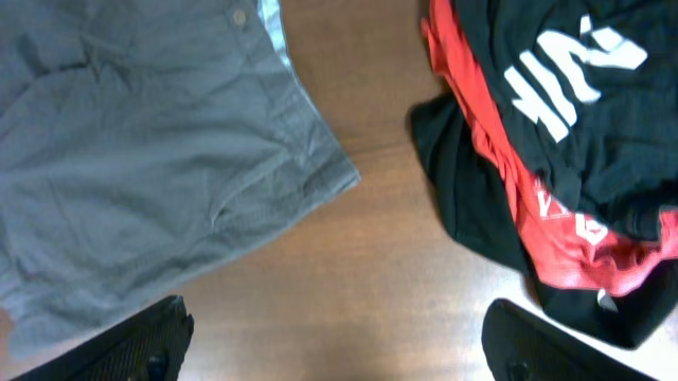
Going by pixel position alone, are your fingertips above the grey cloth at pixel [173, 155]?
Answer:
No
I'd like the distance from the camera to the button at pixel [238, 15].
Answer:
About 40.7 centimetres
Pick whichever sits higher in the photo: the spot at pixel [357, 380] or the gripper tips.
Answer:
The gripper tips
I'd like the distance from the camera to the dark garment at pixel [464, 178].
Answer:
About 35.7 centimetres
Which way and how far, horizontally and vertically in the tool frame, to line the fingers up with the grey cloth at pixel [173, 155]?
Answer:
Left by 20.3 centimetres / down by 6.5 centimetres
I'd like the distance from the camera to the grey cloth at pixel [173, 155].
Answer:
About 42.2 centimetres
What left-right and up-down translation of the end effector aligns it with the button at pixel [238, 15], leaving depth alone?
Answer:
Left by 11.8 centimetres / up by 9.1 centimetres
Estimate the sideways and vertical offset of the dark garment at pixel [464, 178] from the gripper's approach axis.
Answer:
Right by 13.2 centimetres / down by 6.6 centimetres
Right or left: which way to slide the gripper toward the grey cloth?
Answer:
Left
